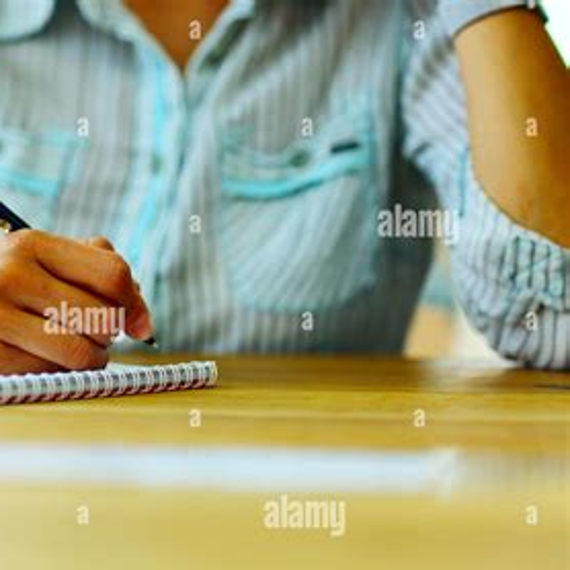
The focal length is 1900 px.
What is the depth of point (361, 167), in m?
1.19
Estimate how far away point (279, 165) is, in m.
1.20
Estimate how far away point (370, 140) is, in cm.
119.2
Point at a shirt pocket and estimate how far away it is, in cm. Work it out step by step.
Pixel: (300, 216)
Edge pixels: (273, 310), (331, 117)
Apparent span = √((331 - 273)² + (310 - 117)²) = 202 px
Actual span ≈ 12.6 cm
Depth = focal length × actual span / apparent span = 1900 × 12.6 / 202 = 118.5 cm
